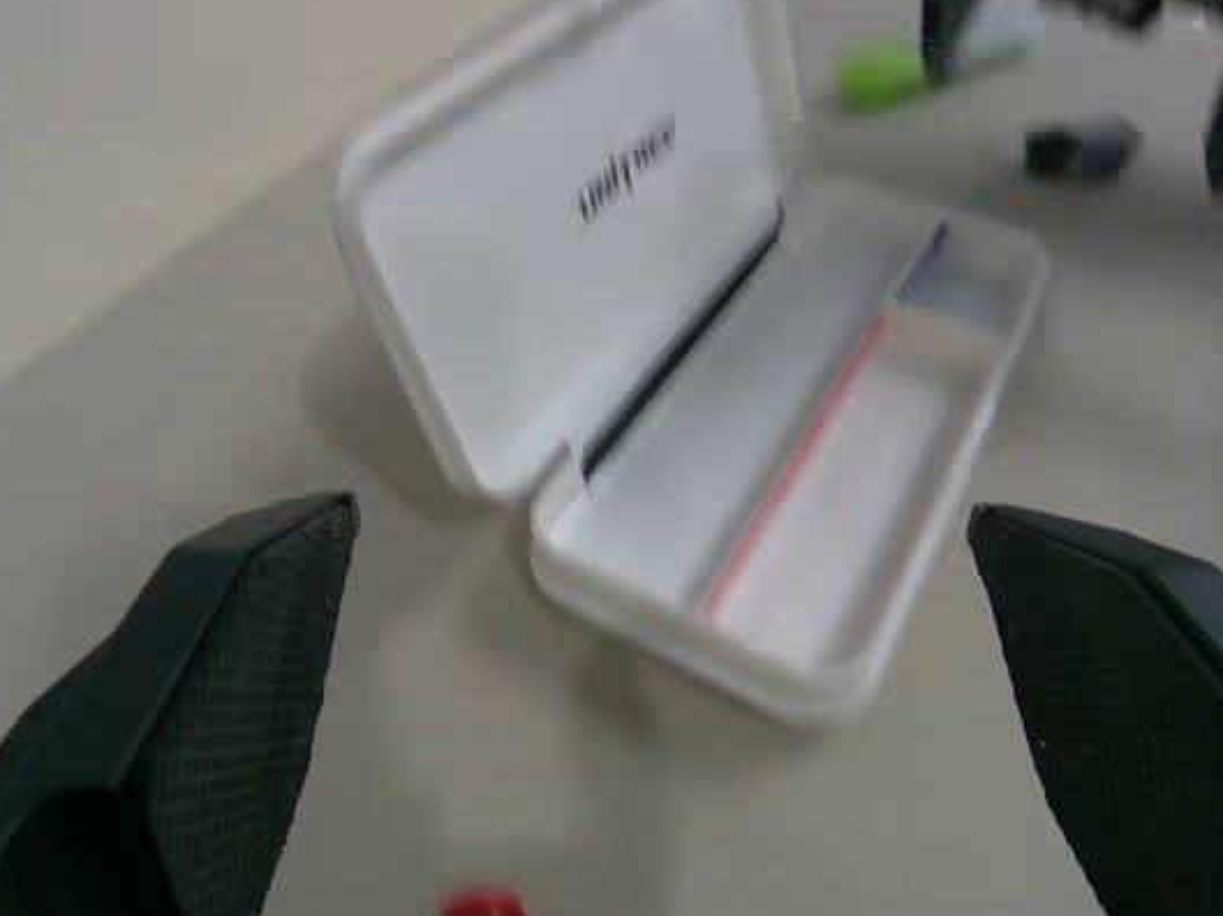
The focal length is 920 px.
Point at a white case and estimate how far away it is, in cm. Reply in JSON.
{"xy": [736, 419], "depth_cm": 26.3}
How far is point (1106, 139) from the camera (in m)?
0.348
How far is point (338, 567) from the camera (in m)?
0.099
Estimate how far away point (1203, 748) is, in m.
0.065
